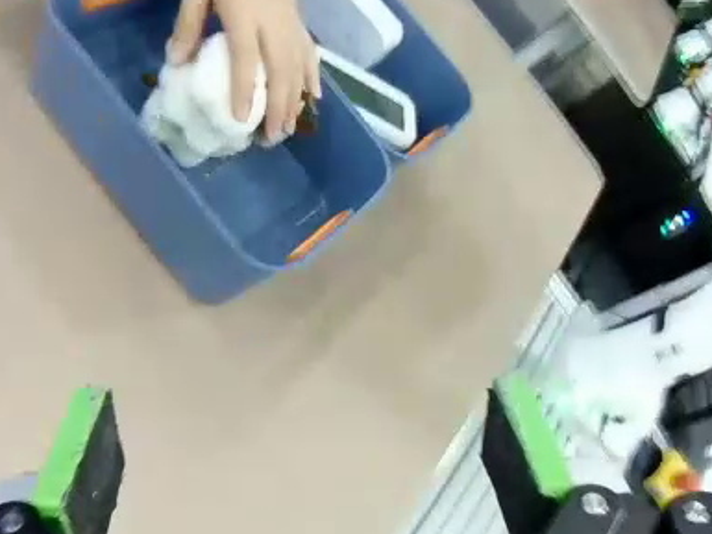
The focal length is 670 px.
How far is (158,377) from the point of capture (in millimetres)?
472

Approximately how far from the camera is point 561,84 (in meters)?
3.266

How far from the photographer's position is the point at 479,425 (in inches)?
34.77

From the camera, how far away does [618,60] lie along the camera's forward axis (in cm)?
183.9

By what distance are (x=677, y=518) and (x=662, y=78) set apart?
230.8cm

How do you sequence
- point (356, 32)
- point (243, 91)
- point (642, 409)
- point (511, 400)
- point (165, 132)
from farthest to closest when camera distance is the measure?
1. point (642, 409)
2. point (356, 32)
3. point (165, 132)
4. point (243, 91)
5. point (511, 400)

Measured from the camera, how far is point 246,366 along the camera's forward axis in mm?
523

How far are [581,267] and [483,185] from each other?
6.977 feet

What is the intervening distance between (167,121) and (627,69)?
1.735m

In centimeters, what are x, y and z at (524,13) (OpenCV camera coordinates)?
(103.4, -150.3, 375.9)

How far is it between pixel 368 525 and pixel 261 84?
36.4 cm

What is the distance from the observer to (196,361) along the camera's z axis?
49.6cm

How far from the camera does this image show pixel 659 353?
0.919 m

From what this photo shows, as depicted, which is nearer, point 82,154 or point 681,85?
point 82,154

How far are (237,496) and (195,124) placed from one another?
0.280 m

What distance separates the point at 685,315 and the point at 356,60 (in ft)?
1.963

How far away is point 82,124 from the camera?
0.464 metres

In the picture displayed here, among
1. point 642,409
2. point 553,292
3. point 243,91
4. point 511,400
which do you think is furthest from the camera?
point 553,292

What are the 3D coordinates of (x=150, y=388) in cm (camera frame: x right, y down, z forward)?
(-14.7, 9.0, 46.4)

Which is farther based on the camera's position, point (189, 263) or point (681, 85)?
point (681, 85)

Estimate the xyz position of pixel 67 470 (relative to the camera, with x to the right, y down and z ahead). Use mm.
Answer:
(-50, 36, 107)

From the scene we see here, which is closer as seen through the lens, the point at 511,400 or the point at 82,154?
the point at 511,400

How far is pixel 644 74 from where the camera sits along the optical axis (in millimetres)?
1929
